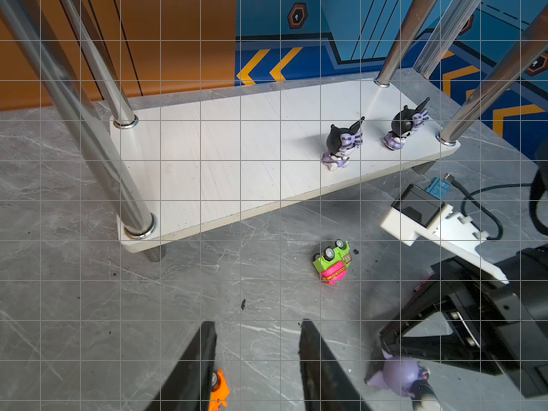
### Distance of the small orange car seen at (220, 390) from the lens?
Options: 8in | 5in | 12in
8in

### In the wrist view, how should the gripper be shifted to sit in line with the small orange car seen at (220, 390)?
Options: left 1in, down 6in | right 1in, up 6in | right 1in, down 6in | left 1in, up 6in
left 1in, down 6in

